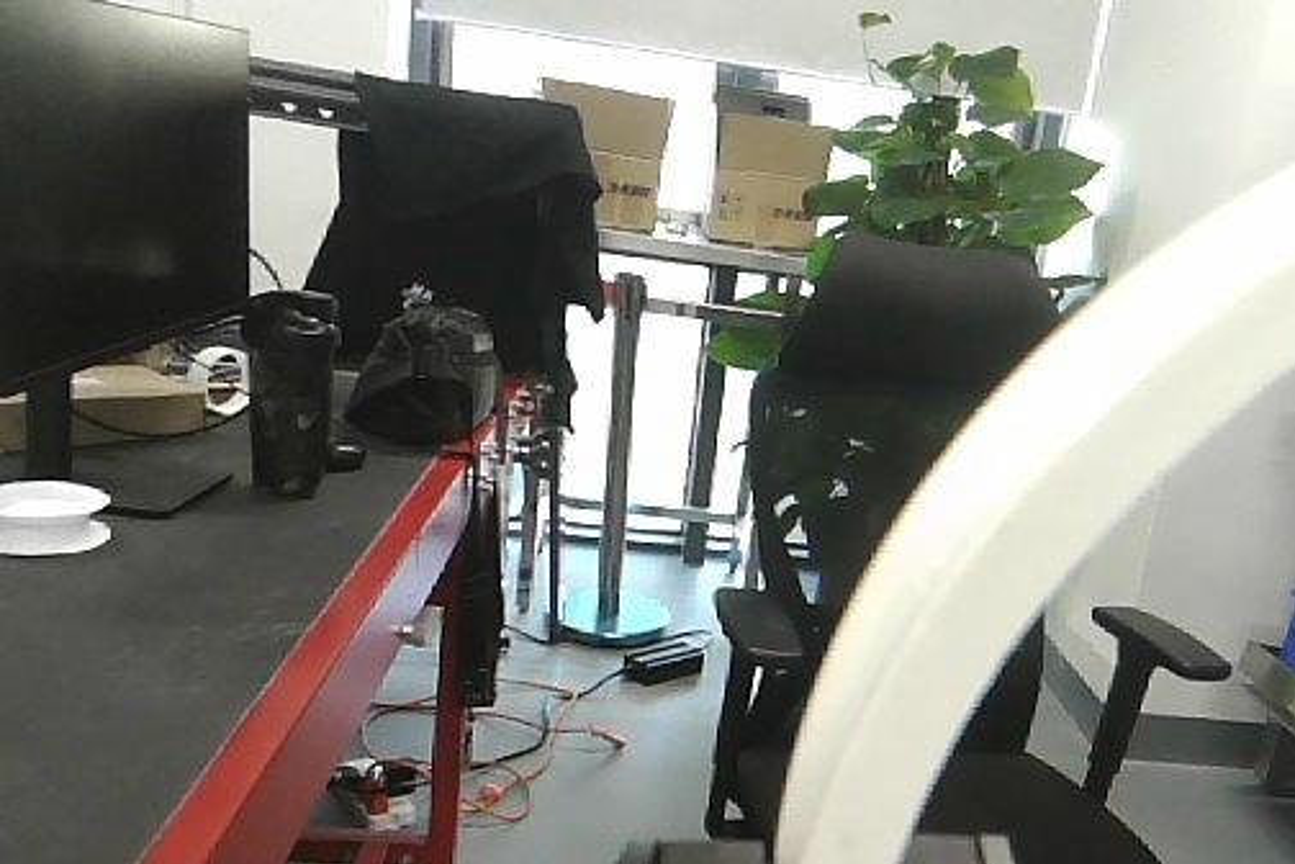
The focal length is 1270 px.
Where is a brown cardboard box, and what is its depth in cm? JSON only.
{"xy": [774, 160], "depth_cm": 296.3}
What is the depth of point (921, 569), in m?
0.086
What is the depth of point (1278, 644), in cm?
272.3
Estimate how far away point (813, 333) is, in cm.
175.7
